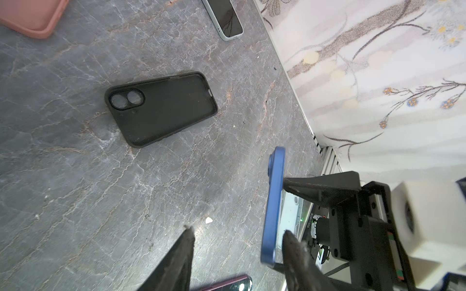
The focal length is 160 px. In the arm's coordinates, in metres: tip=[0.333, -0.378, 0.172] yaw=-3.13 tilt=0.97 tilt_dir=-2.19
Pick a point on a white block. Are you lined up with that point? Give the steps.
White block: pixel (428, 214)
Where the gripper would land if it went straight down: (155, 212)
Gap right in the picture ≈ 0.057 m
Gap up in the picture ≈ 0.013 m
Picture right, in the arm's axes = (cos(yaw), sin(yaw)) = (cos(-3.13), sin(-3.13)) = (-1.000, -0.012)
Picture up, in the arm's axes = (-sin(yaw), cos(yaw)) = (0.012, -1.000)
Move = gap right × picture right + gap up × picture up = 0.057 × (-1.000, -0.012) + 0.013 × (0.012, -1.000) = (-0.057, -0.014) m
New position = tip + move = (0.333, -0.378) + (-0.057, -0.014) = (0.276, -0.392) m
Distance to move = √((-0.057)² + (-0.014)²) = 0.059 m
Lined up (within 0.02 m)? 0.059 ≥ 0.02, so no
